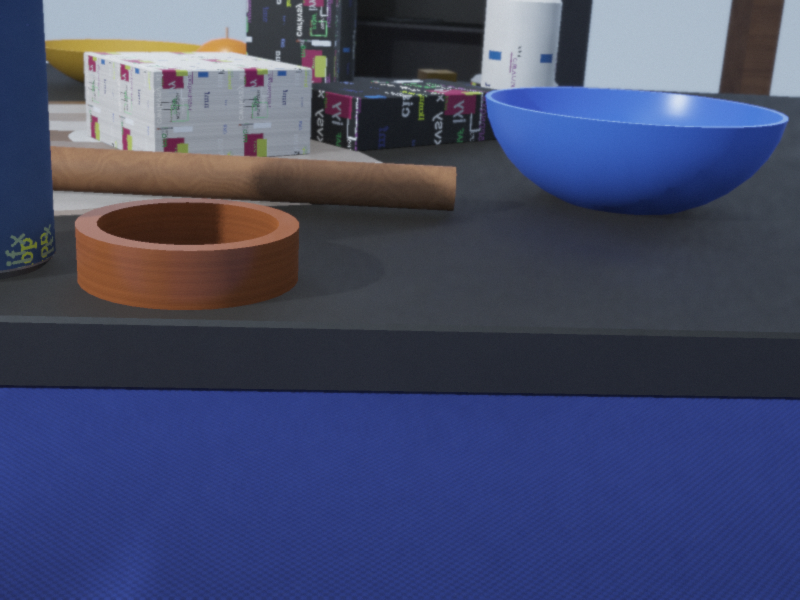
Operator: which is nearer, the box at 198,103 or the surface at 66,198
Robot: The surface at 66,198, it seems.
Operator: which is nearer, the surface at 231,272 or the bowl at 632,151
Robot: The surface at 231,272, it seems.
Operator: which is nearer, the surface at 541,463 or the surface at 453,99
Robot: The surface at 453,99, it seems.
Operator: which is nearer, the surface at 609,210 or the surface at 205,236
Robot: The surface at 205,236, it seems.
